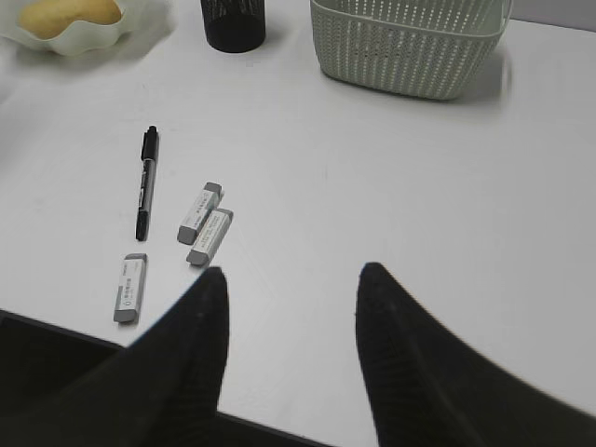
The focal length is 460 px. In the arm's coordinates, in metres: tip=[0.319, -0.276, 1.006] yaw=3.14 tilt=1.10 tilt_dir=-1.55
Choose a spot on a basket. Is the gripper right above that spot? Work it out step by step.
Basket: pixel (423, 48)
Spot straight below the gripper: below the image
Offset right in the image: about 0.122 m
Offset up in the image: about 0.331 m
Image right, in the arm's axes = (cos(yaw), sin(yaw)) = (cos(3.14), sin(3.14)) = (-1.000, 0.002)
Image up, in the arm's axes = (-sin(yaw), cos(yaw)) = (-0.002, -1.000)
Move = offset right * image right + offset up * image up = 0.122 * (-1.000, 0.002) + 0.331 * (-0.002, -1.000) = (-0.123, -0.331) m
Target = tip + move = (0.319, -0.276) + (-0.123, -0.331) = (0.196, -0.607) m
Distance to move = sqrt((-0.123)^2 + (-0.331)^2) = 0.353 m
Lined up (within 0.02 m)? 0.353 >= 0.02, so no
